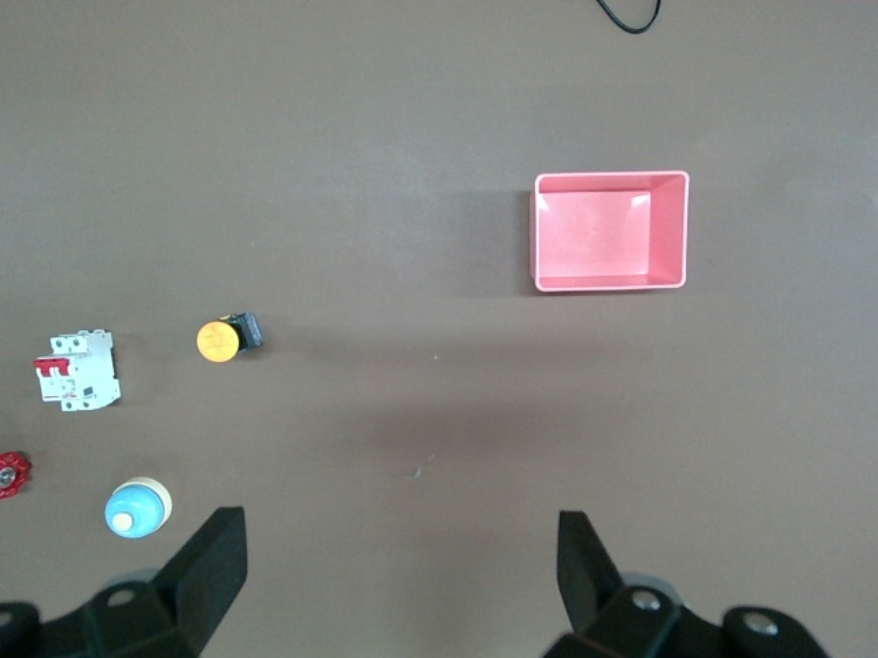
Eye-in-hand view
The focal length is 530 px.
From the viewpoint of this photo, the yellow button is forty-nine centimetres away.
Edge to edge, the yellow button spans four centimetres.
Measured point to point, the yellow button located at <217, 342> and the pink-red box located at <608, 232> are forty-one centimetres apart.
The distance from the camera to the pink-red box is fifty-six centimetres.
